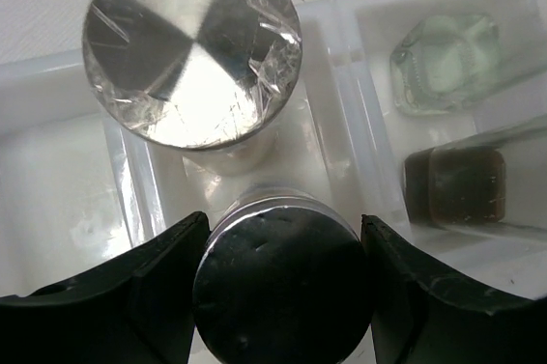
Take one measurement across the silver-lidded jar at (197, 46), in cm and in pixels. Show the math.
True size: about 6.7 cm
Edges: (83, 37), (300, 55)
Apparent size = sqrt((300 - 83)^2 + (55 - 37)^2) = 218 px
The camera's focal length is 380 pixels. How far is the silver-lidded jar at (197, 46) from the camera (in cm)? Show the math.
Depth = focal length * true size / apparent size = 380 * 6.7 / 218 = 11.7 cm
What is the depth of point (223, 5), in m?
0.119
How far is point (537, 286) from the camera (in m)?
0.291
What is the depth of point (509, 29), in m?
0.221
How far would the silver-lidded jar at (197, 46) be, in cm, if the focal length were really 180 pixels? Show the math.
Depth = focal length * true size / apparent size = 180 * 6.7 / 218 = 5.5 cm
